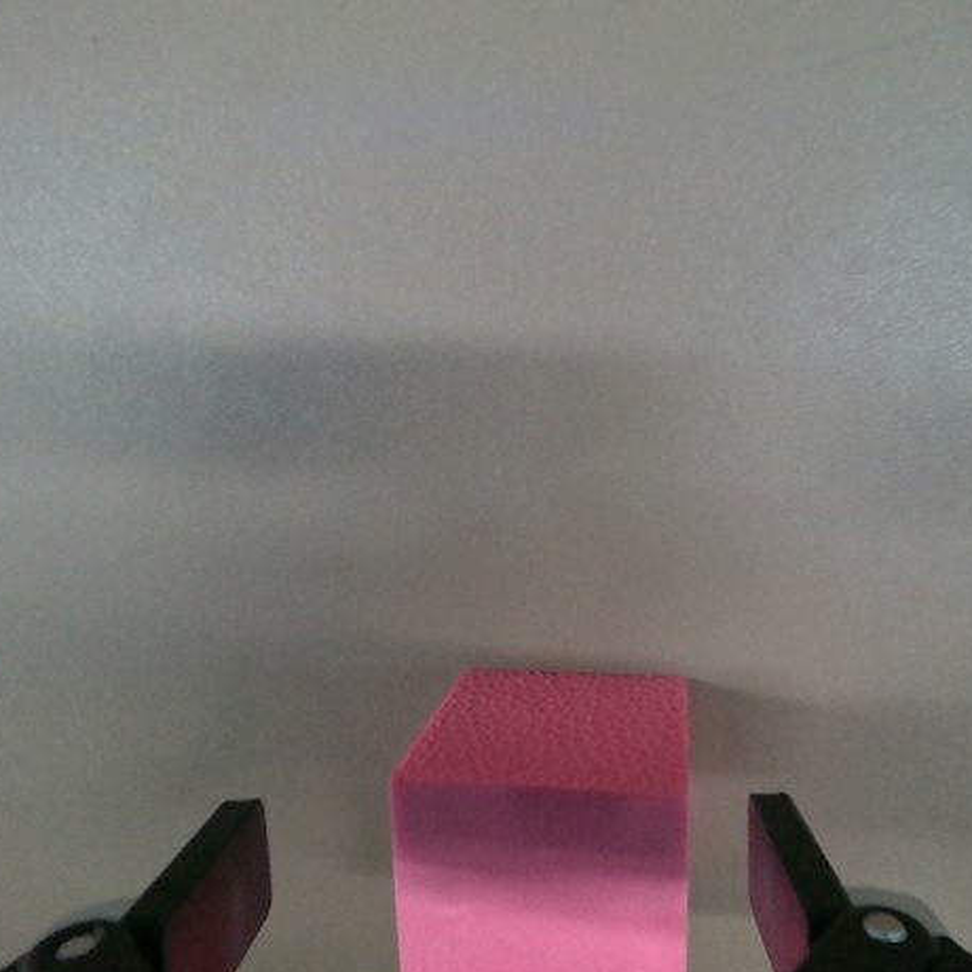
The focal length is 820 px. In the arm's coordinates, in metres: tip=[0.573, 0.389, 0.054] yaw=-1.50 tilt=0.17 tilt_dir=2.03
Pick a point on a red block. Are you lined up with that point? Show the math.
Red block: at (548, 835)
Going straight down, the gripper lands at: (511, 808)
Offset right in the picture ~ 0.008 m
Offset up in the picture ~ -0.005 m
Picture right, in the arm's axes = (cos(yaw), sin(yaw)) = (cos(-1.50), sin(-1.50)) = (0.071, -0.997)
Picture up, in the arm's axes = (-sin(yaw), cos(yaw)) = (0.997, 0.071)
Move = offset right * picture right + offset up * picture up = 0.008 * (0.071, -0.997) + (-0.005) * (0.997, 0.071) = (-0.004, -0.008) m
Target = tip + move = (0.573, 0.389) + (-0.004, -0.008) = (0.569, 0.381) m
Length of the move = sqrt((-0.004)**2 + (-0.008)**2) = 0.009 m
Lined up (within 0.02 m)? 0.009 < 0.02, so yes
